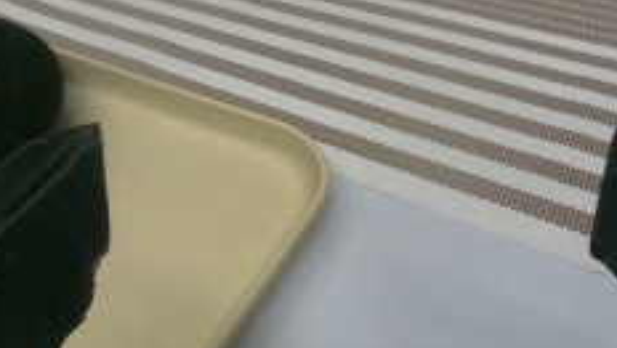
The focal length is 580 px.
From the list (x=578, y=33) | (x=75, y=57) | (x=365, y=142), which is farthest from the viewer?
(x=578, y=33)

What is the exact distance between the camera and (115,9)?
1.091ft

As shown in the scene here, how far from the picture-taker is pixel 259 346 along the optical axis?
178mm

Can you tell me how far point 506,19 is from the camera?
0.316 meters

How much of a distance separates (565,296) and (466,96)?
0.107 m

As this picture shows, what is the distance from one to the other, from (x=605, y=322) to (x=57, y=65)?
0.231 metres

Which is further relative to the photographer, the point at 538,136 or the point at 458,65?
the point at 458,65

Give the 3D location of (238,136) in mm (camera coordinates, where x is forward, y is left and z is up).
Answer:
(240, 29, 16)

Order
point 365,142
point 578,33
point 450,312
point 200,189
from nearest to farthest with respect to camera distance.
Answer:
point 450,312 < point 200,189 < point 365,142 < point 578,33

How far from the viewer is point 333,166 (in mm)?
234

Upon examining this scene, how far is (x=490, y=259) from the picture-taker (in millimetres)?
200

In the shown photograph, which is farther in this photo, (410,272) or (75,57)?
(75,57)

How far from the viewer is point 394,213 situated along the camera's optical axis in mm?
215

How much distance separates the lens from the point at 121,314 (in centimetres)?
18.4

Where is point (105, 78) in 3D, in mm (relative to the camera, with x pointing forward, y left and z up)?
(264, 95, 45)

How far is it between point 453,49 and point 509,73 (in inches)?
1.26

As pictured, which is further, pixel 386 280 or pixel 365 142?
pixel 365 142

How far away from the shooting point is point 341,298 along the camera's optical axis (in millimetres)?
190

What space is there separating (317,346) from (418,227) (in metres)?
0.059

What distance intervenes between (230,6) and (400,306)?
215mm

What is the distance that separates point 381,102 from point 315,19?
8.4cm

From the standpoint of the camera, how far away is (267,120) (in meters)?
0.233

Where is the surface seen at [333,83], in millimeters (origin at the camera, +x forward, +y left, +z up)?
(274, -12, 43)
